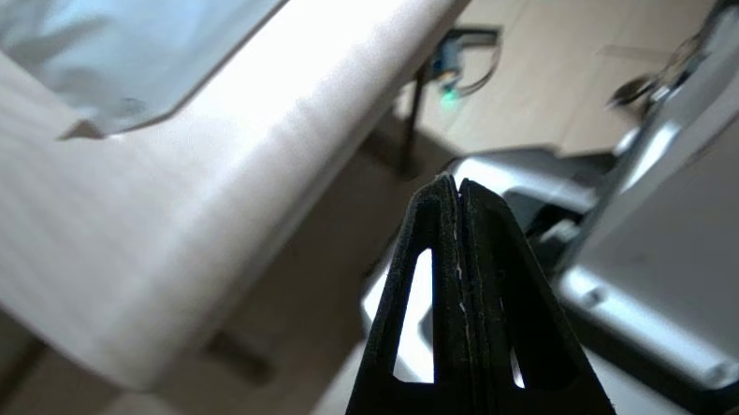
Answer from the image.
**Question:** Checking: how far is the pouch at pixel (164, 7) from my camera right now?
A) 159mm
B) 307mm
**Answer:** B

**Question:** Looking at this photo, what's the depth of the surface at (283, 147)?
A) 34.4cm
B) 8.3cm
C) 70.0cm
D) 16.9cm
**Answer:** A

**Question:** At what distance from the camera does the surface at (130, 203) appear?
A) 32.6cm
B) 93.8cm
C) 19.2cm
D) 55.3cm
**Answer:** A

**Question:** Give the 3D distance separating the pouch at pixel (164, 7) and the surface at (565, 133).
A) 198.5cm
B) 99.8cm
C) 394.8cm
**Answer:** B

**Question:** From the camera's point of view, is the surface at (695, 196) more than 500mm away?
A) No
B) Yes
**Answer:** A

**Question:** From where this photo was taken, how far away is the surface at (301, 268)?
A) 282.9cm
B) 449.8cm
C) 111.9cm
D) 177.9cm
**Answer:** C

